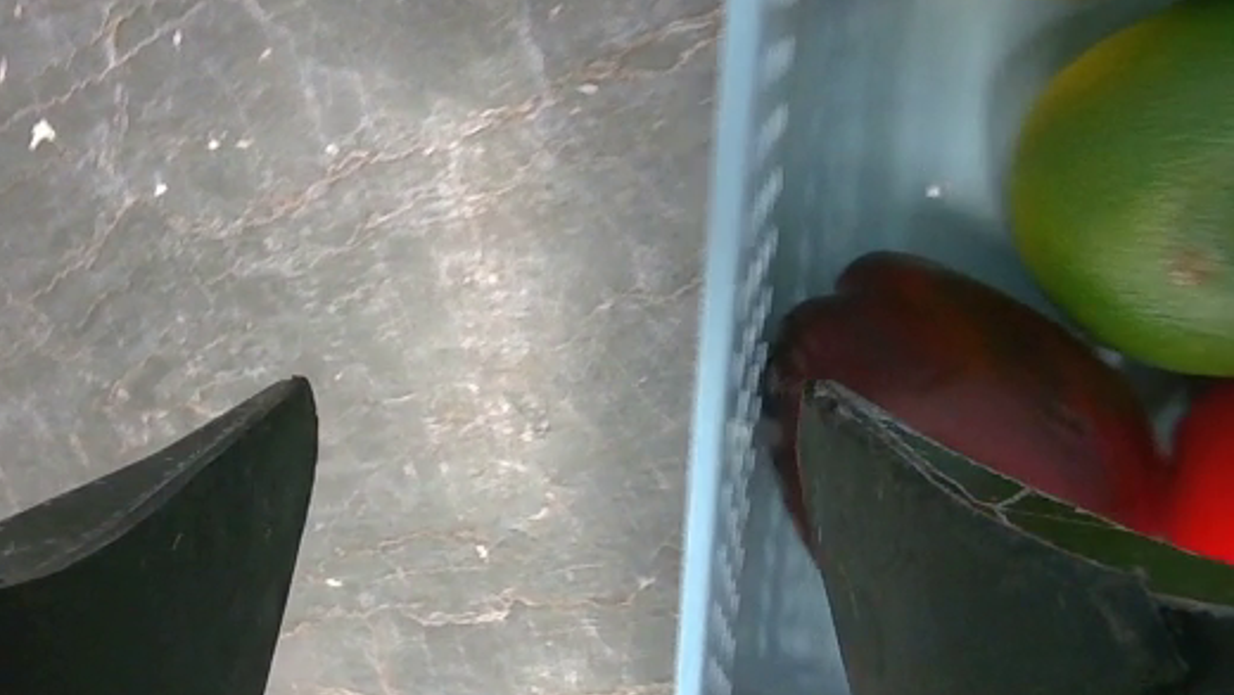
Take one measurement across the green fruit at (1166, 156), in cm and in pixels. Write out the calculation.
Real size ≈ 6.8 cm
Opposite edges: (1166, 10), (1166, 366)
Apparent size = 366 − 10 = 356 px
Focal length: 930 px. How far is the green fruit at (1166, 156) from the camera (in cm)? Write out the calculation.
Distance from the camera = focal length × real size / apparent size = 930 × 6.8 / 356 = 17.8 cm
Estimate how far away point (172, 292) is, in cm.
30.4
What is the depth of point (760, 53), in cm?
16.3
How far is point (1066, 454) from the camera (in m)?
0.176
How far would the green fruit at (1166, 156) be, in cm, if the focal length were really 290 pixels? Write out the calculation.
Distance from the camera = focal length × real size / apparent size = 290 × 6.8 / 356 = 5.5 cm
